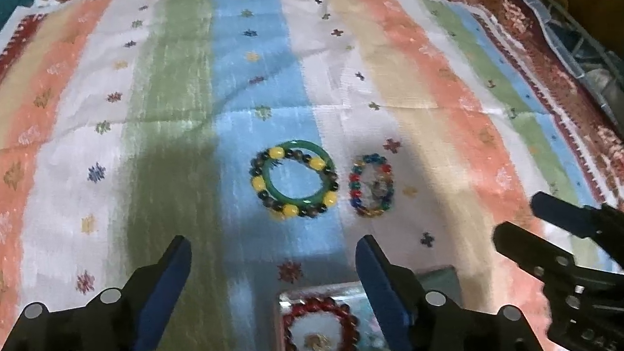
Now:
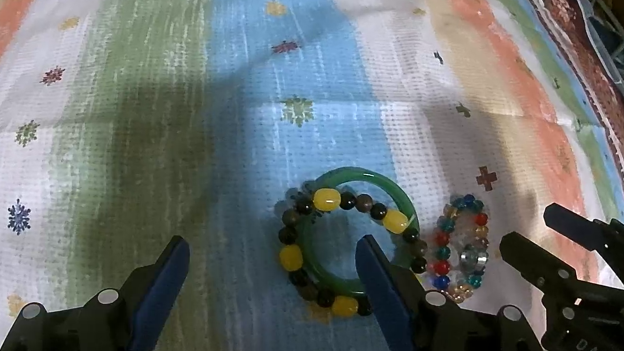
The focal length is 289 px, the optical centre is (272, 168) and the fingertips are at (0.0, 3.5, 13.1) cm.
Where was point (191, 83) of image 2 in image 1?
[203, 102]
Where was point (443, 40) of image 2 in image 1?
[368, 64]
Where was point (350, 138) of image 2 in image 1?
[294, 126]
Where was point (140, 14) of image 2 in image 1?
[168, 62]
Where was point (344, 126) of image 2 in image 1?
[290, 120]
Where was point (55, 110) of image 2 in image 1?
[120, 116]
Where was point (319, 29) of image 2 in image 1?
[278, 67]
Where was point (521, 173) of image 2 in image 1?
[429, 143]
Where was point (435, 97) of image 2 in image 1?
[353, 100]
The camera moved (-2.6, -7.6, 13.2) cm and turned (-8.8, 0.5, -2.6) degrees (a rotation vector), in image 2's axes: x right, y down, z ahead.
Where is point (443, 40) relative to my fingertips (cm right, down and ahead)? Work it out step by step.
Match in image 1: (368, 64)
Lens distortion: too large to triangulate
Depth ~ 23.4 cm
Right of the camera ~ 17.2 cm
Down from the camera ~ -12.9 cm
Offset = (right, down, depth) - fingertips = (17.2, -12.9, 23.4) - (0.0, 3.5, 13.1) = (17.2, -16.4, 10.3) cm
If I closed now, would that point be between the fingertips? no
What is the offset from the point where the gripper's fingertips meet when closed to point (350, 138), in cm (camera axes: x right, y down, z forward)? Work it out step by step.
Match in image 1: (294, 126)
Lens distortion: small
With the camera's turn undone = (294, 126) rotated by (8.8, -0.5, 2.6) degrees = (295, 80)
Disparity in y = 80 - 138 = -58 px
Pixels from centre = 80 - 168 = -88 px
Depth = (focal length * move down - pixels from centre * move ahead) / disparity = (289 * (-7.6) - (-88) * 13.2) / (-58) = (-2196.4 - (-1161.6)) / (-58) = -1034.8 / (-58) = 17.8 cm
Right of the camera ~ 5.0 cm
Down from the camera ~ -1.9 cm
Offset = (right, down, depth) - fingertips = (5.0, -1.9, 17.8) - (0.0, 3.5, 13.1) = (5.0, -5.4, 4.7) cm
If I closed now, would that point be between the fingertips? no
